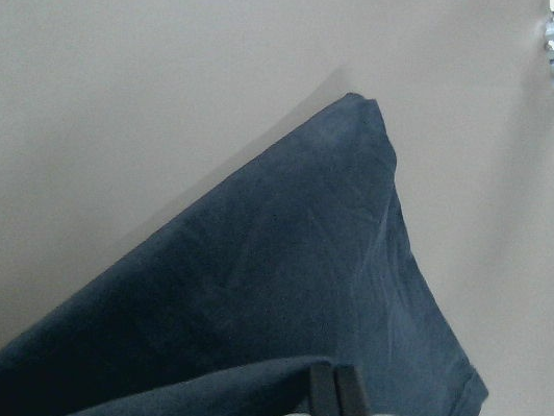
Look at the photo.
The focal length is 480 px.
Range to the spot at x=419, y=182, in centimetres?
35.4cm

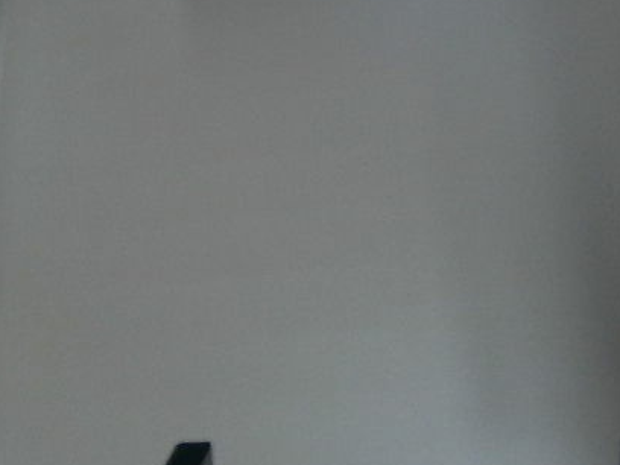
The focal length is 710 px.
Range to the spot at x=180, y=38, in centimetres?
56.6cm

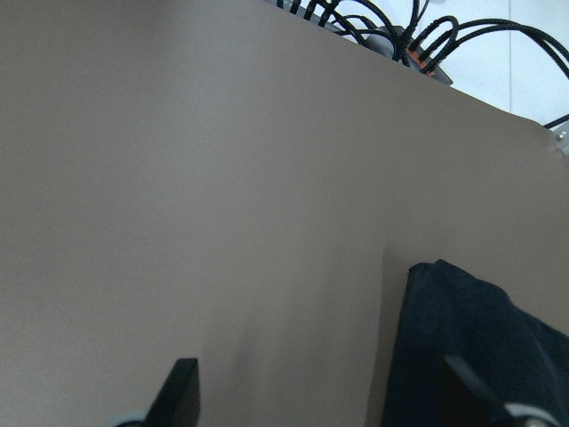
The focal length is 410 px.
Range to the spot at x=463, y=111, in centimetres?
32.8cm

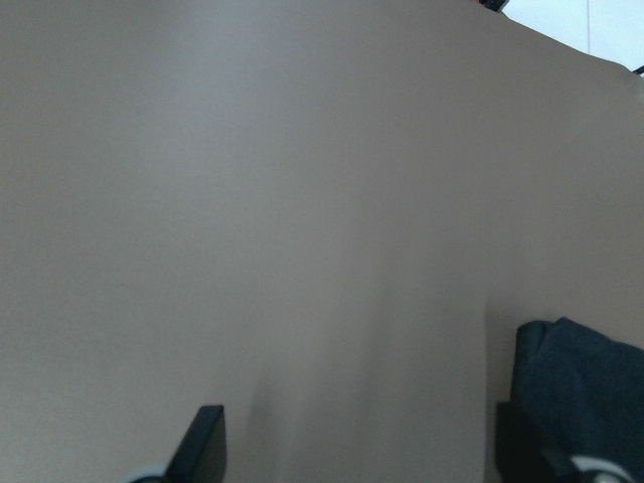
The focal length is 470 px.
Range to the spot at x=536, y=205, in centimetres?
26.1cm

